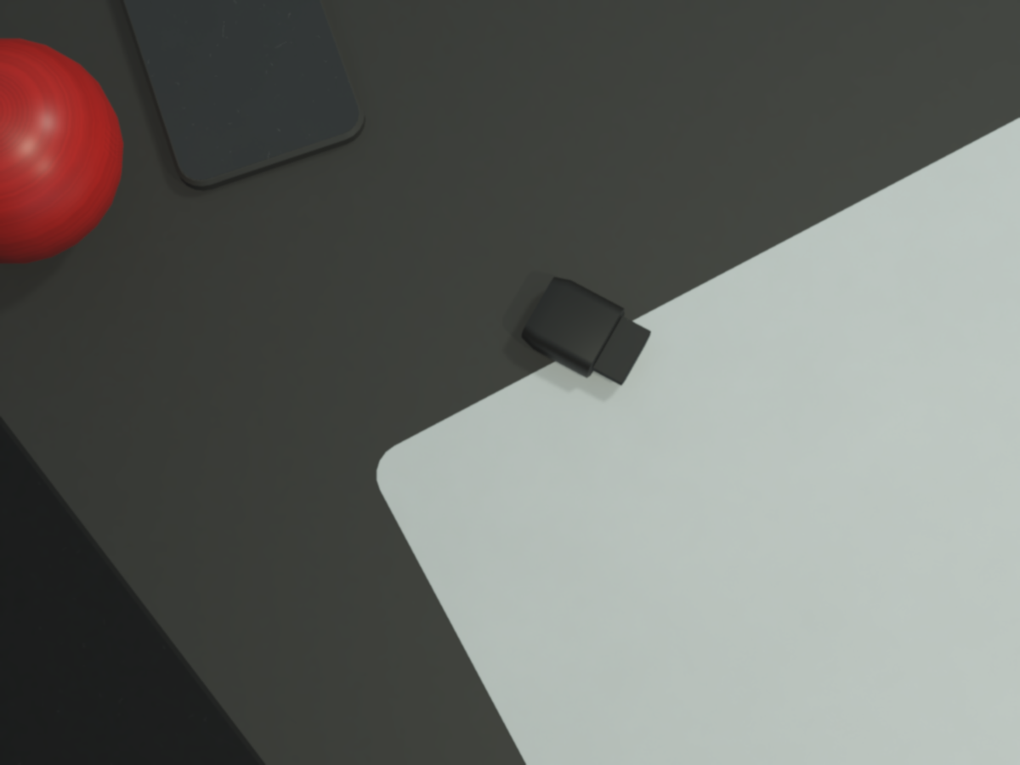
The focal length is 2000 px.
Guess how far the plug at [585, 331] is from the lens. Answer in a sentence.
I'd say 753 mm.
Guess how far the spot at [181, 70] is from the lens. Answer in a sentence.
I'd say 789 mm.
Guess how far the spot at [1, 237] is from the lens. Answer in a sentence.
I'd say 724 mm.
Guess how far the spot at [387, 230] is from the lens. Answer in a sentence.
I'd say 779 mm.
